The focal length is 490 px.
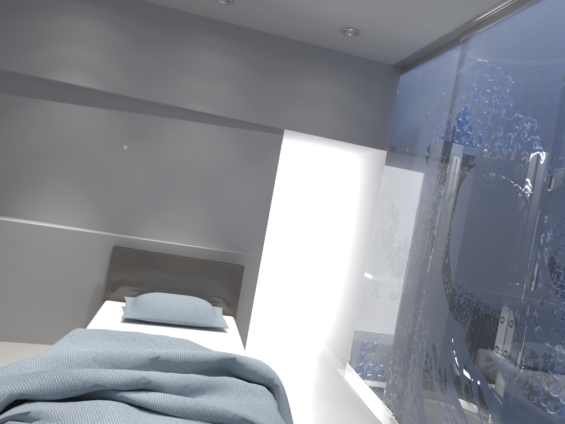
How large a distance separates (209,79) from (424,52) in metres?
1.72

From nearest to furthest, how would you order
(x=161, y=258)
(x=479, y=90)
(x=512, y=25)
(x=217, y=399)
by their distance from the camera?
(x=217, y=399), (x=512, y=25), (x=479, y=90), (x=161, y=258)

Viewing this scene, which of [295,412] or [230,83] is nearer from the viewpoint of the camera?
[295,412]

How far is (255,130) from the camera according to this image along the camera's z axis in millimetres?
4128

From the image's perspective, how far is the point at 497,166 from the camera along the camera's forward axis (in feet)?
8.82

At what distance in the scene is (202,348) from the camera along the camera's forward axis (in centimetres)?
287

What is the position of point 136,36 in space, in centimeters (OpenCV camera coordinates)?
(-115, -138, 384)

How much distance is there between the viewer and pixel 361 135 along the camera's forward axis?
4295mm

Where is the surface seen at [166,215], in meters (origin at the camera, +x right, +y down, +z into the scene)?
(-0.96, 0.02, 4.03)

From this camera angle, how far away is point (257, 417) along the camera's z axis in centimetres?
198

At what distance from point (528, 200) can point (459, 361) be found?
3.19ft

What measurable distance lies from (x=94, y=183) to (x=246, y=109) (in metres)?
1.36

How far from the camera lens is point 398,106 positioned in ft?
14.0

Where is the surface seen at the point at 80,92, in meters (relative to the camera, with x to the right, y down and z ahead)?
(-1.59, -0.94, 3.85)

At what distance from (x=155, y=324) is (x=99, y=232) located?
995 millimetres

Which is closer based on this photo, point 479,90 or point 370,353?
point 479,90

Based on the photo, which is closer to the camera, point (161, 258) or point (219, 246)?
point (161, 258)

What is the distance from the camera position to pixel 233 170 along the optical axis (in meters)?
4.11

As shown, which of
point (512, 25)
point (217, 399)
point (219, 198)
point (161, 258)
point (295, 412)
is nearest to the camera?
point (217, 399)

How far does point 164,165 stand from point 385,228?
1.90 meters

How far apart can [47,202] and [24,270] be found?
55cm

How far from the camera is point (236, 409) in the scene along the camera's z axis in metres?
2.00

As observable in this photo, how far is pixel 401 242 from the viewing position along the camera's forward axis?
3747 millimetres
